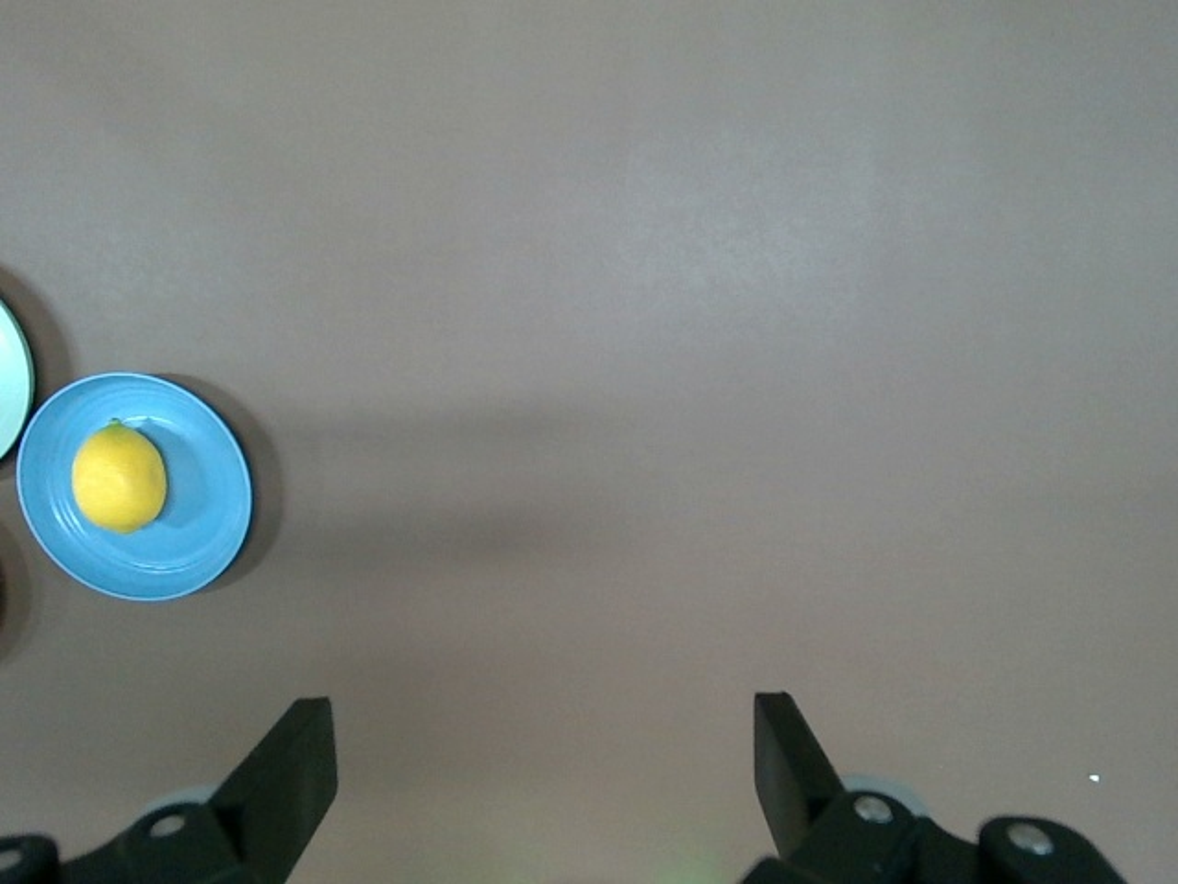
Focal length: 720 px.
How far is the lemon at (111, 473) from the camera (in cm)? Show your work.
Real size ≈ 7.7 cm
Edge pixels: (83, 445), (155, 517)
Size in the image = √((155 − 83)² + (517 − 445)²) = 102 px
Depth = focal length × real size / size in the image = 720 × 7.7 / 102 = 54.4 cm
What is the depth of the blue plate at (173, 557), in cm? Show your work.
Real size ≈ 19.8 cm
Edge pixels: (19, 487), (251, 487)
Size in the image = 251 − 19 = 232 px
Depth = focal length × real size / size in the image = 720 × 19.8 / 232 = 61.4 cm
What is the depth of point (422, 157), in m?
0.571
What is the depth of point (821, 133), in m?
0.562
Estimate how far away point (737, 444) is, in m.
0.607
